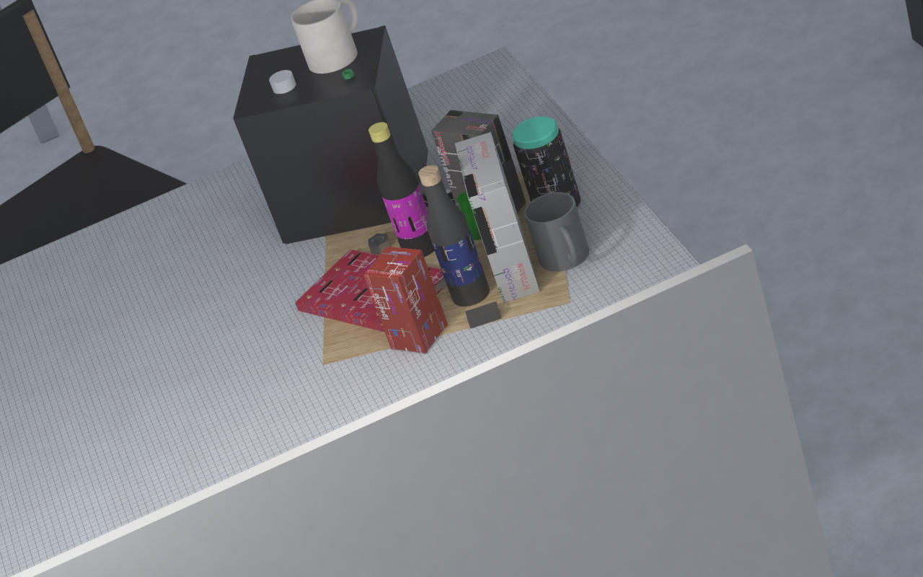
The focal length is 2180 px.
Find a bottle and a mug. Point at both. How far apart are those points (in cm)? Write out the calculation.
Bottle: pixel (453, 242), depth ≈ 323.6 cm
Mug: pixel (326, 34), depth ≈ 345.0 cm
Offset in the image plane ≈ 39.1 cm
Depth offset = 345.0 - 323.6 = 21.4 cm
Distance = √(offset in the image plane² + depth offset²) = √(39.1² + 21.4²) = 44.6 cm
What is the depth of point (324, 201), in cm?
353.5
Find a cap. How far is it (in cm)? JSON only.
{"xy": [282, 81], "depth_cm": 346.4}
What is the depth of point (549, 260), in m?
3.302
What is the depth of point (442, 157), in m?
3.436
